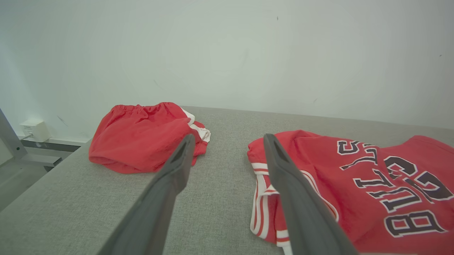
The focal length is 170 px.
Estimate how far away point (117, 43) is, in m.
0.560
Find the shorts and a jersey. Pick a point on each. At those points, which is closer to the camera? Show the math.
Shorts: at (138, 136), depth: about 27.8 cm
Jersey: at (372, 177), depth: about 20.7 cm
Comparison: 20.7 < 27.8
Answer: jersey
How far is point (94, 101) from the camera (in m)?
0.660
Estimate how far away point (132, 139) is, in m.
0.277
